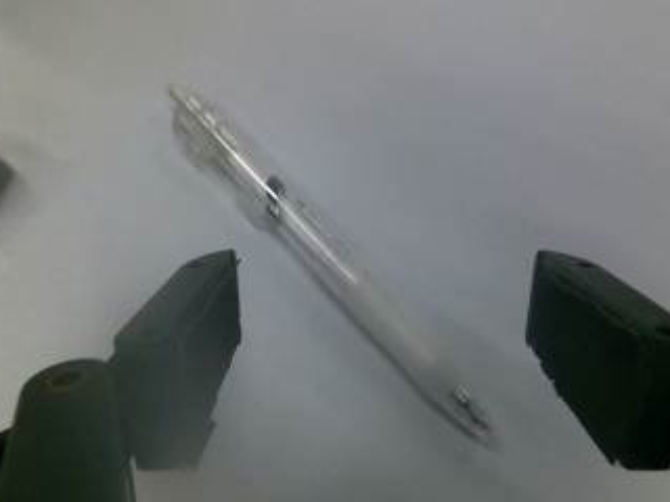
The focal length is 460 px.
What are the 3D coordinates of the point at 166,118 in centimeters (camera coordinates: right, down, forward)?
(-5.9, -4.6, 15.9)

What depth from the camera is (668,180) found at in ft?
0.506

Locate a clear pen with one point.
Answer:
(321, 254)

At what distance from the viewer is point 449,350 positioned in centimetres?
13.4

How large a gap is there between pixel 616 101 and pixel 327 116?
107 mm

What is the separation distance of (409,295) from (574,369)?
6.2 centimetres

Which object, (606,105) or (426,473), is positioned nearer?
(426,473)

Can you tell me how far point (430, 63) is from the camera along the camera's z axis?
170 millimetres

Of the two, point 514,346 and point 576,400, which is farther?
point 514,346

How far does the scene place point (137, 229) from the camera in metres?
0.145

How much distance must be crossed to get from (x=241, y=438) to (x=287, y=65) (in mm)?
127

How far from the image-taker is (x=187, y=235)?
14.4 centimetres

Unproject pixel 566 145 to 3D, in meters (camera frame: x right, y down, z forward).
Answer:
(0.082, -0.037, 0.159)

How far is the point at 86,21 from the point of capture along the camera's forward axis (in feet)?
0.568

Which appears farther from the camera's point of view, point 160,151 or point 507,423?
point 160,151

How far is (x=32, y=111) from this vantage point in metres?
0.159

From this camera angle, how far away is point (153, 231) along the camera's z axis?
0.474 ft

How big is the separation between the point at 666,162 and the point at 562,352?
115mm
